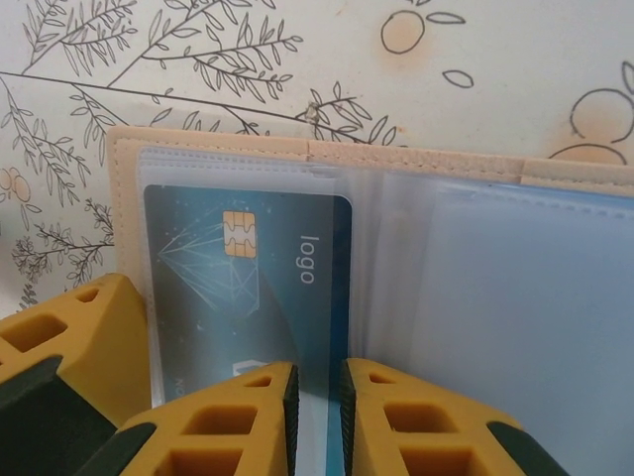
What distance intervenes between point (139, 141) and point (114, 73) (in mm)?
24

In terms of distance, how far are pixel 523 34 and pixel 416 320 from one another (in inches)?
2.31

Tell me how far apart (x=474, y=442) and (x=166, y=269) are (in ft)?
0.267

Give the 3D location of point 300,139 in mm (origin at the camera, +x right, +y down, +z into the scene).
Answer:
(-4, -22, 89)

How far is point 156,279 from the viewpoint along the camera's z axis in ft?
0.349

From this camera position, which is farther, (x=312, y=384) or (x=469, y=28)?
(x=312, y=384)

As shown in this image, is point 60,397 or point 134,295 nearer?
point 60,397

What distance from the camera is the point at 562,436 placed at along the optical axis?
7.9 cm

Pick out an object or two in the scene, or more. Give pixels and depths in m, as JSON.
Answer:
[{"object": "dark blue credit card", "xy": [248, 288], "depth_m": 0.095}, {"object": "card holder", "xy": [223, 147], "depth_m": 0.095}]

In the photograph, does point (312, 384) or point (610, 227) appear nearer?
point (610, 227)

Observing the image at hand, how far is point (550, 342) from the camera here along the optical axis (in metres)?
0.076

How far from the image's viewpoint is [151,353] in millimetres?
114

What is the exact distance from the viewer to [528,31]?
6.8 centimetres

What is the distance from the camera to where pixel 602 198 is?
0.226 feet

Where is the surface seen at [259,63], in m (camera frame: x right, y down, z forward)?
(-0.014, -0.041, 0.091)

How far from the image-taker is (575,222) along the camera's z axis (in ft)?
0.231

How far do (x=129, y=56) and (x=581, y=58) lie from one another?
107mm

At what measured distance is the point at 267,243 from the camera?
90mm
